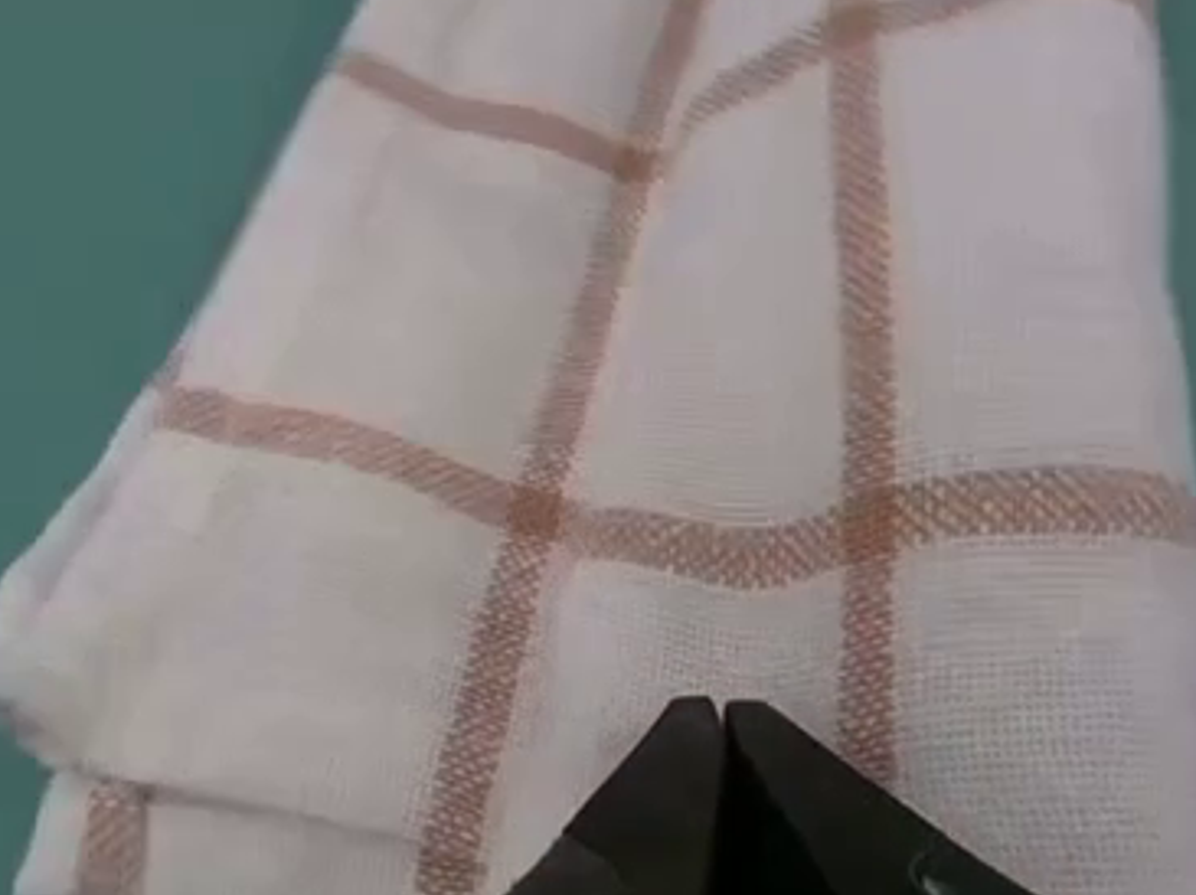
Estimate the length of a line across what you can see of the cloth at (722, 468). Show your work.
True span ≈ 13.5 cm
Edges: (93, 468), (1194, 468)
Span in pixels = 1194 - 93 = 1101 px
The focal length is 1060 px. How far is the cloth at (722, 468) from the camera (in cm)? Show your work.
Depth = focal length * true span / span in pixels = 1060 * 13.5 / 1101 = 13.0 cm
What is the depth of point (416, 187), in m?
0.156
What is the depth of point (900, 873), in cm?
6.9
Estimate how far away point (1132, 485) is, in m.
0.112
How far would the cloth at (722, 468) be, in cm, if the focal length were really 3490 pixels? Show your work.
Depth = focal length * true span / span in pixels = 3490 * 13.5 / 1101 = 42.8 cm
